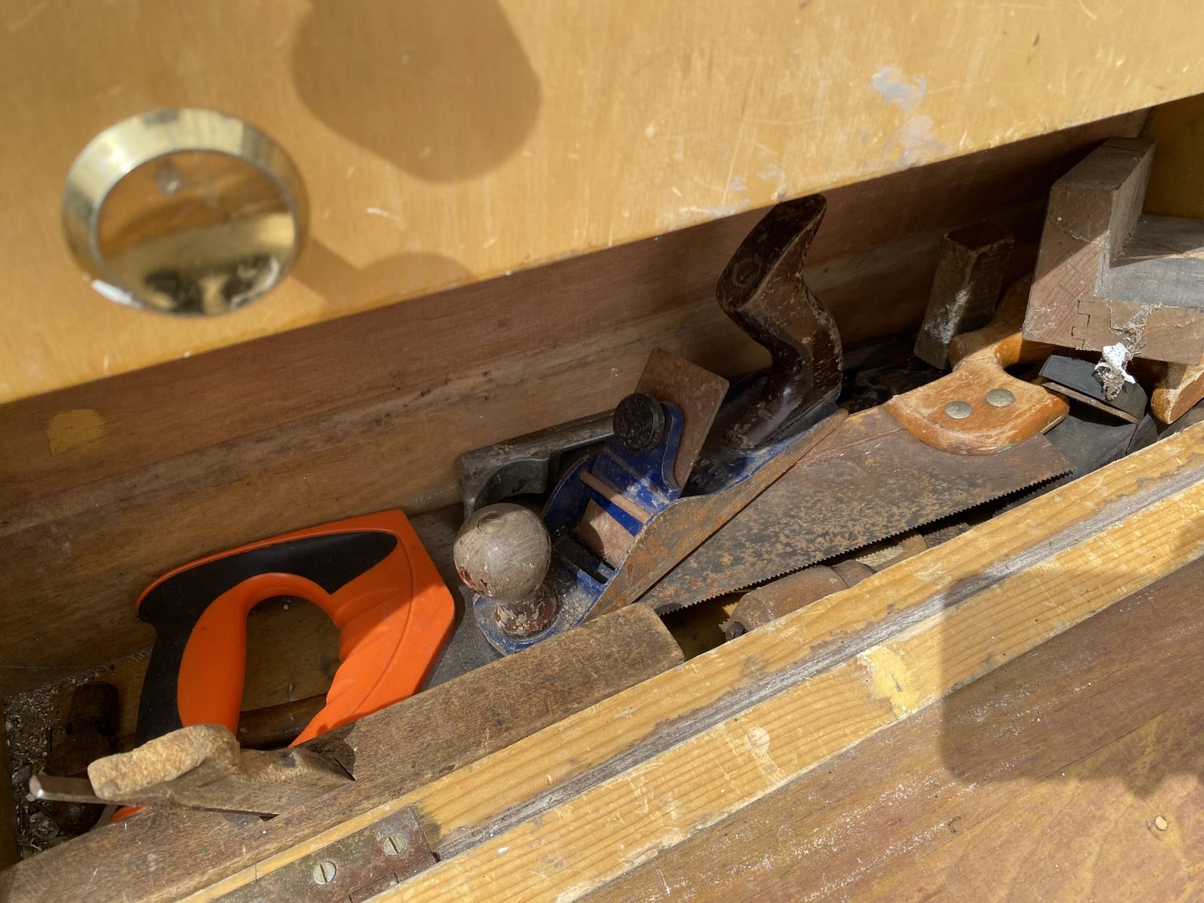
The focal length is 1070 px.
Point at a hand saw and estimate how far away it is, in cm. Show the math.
Position in the image: (892, 467)
Endpoints: (650, 604), (1048, 352)
Size in pixels = √((1048 - 650)² + (604 - 352)²) = 471 px
True size ≈ 23.1 cm
Depth = focal length · true size / size in pixels = 1070 · 23.1 / 471 = 52.5 cm
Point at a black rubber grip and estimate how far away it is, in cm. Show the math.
Position in the image: (221, 579)
Endpoints: (138, 700), (391, 533)
Size in pixels = √((391 - 138)² + (700 - 533)²) = 303 px
True size ≈ 14.1 cm
Depth = focal length · true size / size in pixels = 1070 · 14.1 / 303 = 49.8 cm
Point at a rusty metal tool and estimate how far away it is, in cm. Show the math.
Position in the image: (668, 455)
Endpoints: (491, 643), (824, 202)
Size in pixels = √((824 - 491)² + (643 - 202)²) = 553 px
True size ≈ 25.6 cm
Depth = focal length · true size / size in pixels = 1070 · 25.6 / 553 = 49.5 cm
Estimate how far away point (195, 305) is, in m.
0.249
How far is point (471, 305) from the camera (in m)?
0.485
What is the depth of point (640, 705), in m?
0.360
